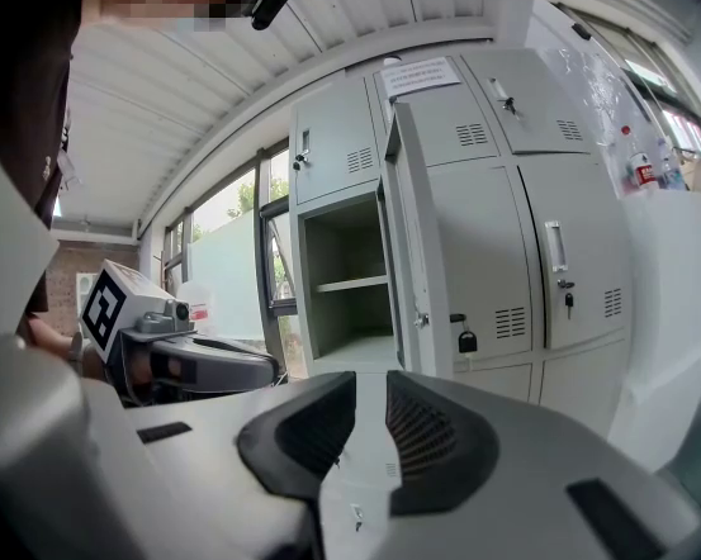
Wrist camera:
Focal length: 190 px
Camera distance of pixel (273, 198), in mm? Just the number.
1686
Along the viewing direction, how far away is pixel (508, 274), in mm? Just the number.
322
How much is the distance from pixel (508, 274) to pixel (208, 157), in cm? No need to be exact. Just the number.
265
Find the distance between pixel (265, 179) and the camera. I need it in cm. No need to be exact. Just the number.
166
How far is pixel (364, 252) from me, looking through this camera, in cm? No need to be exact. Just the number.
87
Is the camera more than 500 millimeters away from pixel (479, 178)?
No.
